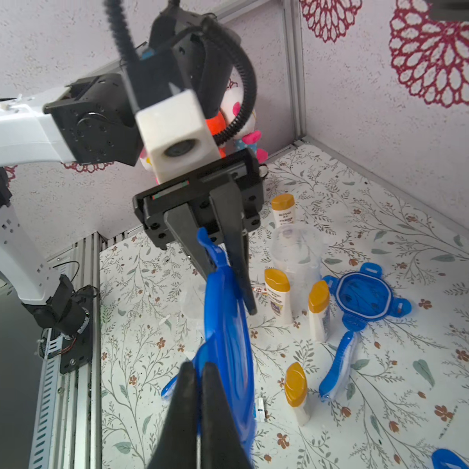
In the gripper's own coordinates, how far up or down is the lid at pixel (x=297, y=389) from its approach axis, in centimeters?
19.3 cm down
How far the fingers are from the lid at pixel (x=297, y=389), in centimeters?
~25.5 cm
